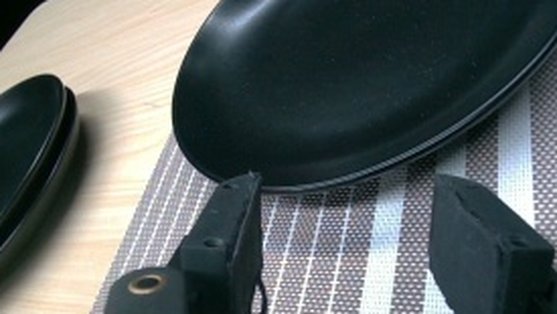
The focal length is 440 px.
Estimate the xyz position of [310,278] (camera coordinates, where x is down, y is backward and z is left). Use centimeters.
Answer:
(4.8, -17.0, -1.3)

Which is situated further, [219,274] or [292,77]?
[292,77]

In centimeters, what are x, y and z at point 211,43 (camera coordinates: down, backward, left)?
(-7.0, -27.9, 4.1)

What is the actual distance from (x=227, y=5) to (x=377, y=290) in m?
0.21

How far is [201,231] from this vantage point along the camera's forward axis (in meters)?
0.08

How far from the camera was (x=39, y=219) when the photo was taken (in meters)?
0.32

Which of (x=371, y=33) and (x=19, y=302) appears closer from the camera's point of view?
(x=371, y=33)

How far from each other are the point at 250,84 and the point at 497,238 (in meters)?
0.20

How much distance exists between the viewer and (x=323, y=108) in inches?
8.49

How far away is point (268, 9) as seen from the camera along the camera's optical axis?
28.7 centimetres

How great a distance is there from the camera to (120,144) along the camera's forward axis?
320 millimetres

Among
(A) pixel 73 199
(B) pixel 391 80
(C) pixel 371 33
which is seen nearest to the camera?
(B) pixel 391 80

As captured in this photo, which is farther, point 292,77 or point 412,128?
point 292,77

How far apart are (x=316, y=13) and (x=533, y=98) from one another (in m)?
0.14

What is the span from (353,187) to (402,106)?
0.136 ft

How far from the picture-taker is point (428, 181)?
167 mm

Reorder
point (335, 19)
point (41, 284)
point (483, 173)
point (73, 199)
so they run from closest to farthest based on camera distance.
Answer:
point (483, 173) < point (335, 19) < point (41, 284) < point (73, 199)

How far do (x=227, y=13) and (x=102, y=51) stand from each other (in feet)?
0.71

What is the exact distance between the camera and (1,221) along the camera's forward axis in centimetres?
27.1

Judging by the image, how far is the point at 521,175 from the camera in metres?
0.15

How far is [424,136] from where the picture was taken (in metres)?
0.15

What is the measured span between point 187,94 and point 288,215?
0.327 ft

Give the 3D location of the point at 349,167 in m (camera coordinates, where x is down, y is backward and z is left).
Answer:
(0.004, -0.164, -0.027)
